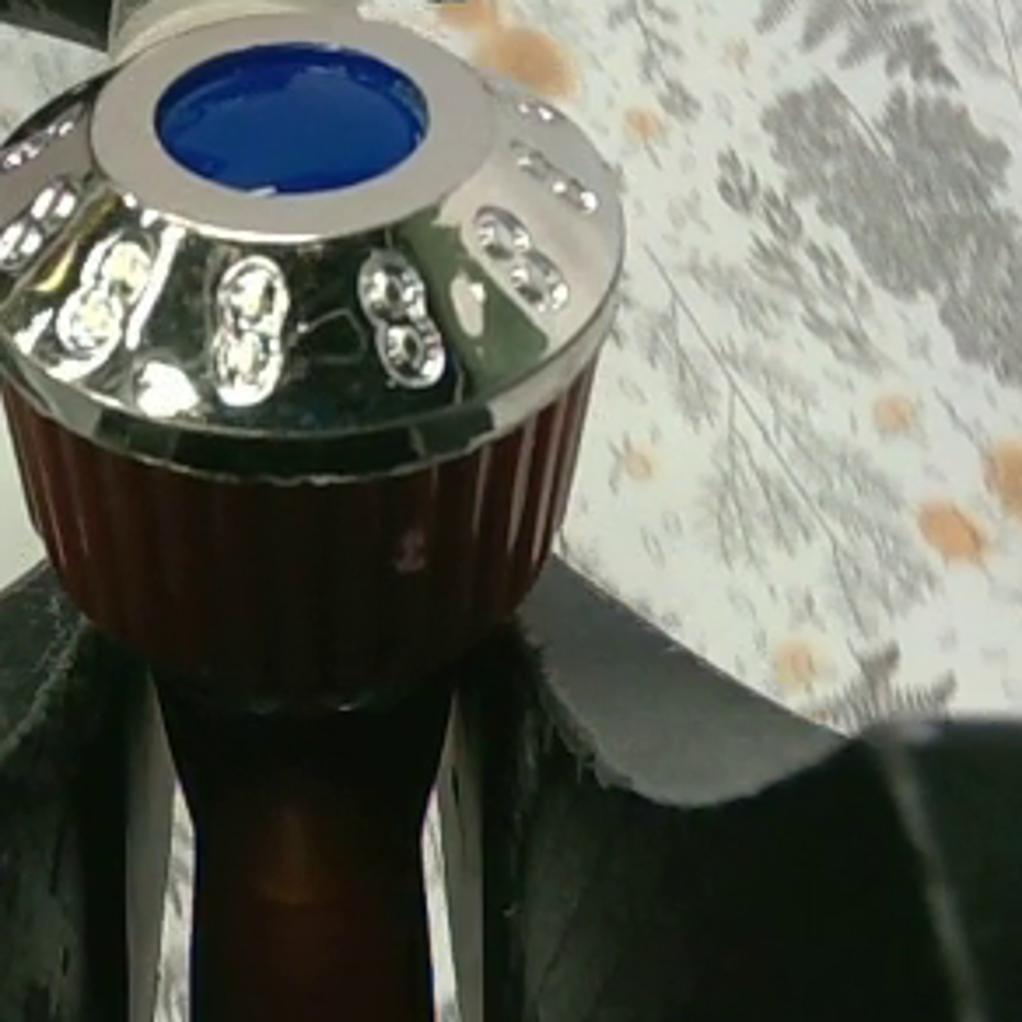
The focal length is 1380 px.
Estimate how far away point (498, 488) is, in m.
0.079
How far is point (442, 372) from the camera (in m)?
0.073
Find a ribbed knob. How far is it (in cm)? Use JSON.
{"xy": [295, 264], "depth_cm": 7.3}
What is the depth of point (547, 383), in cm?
7.6
